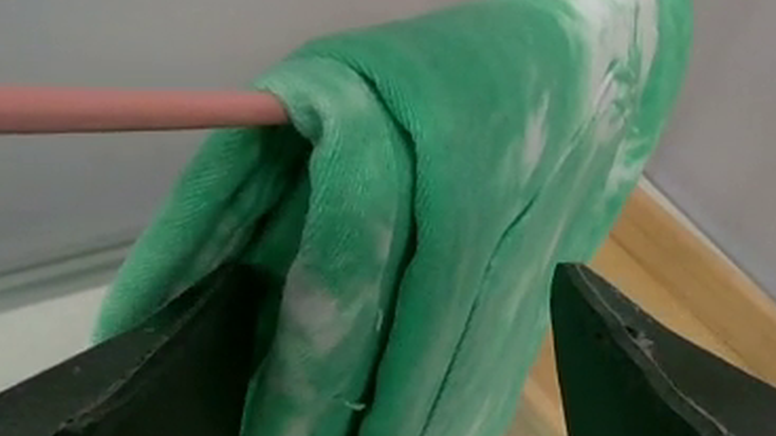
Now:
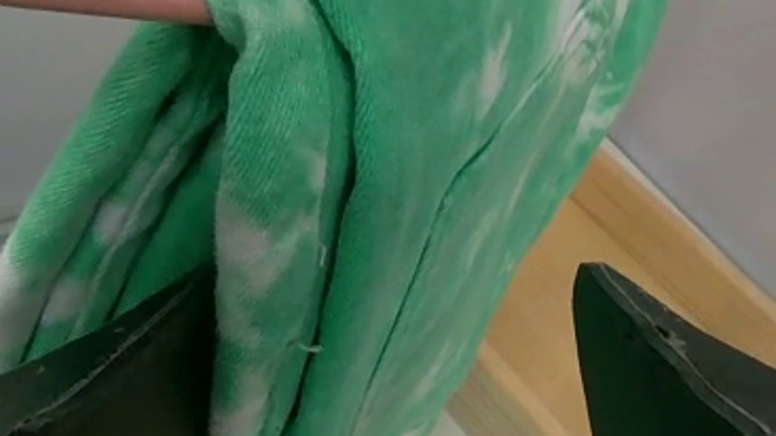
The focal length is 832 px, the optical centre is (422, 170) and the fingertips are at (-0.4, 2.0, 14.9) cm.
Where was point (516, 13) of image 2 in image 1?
[552, 82]
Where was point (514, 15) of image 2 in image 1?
[551, 84]
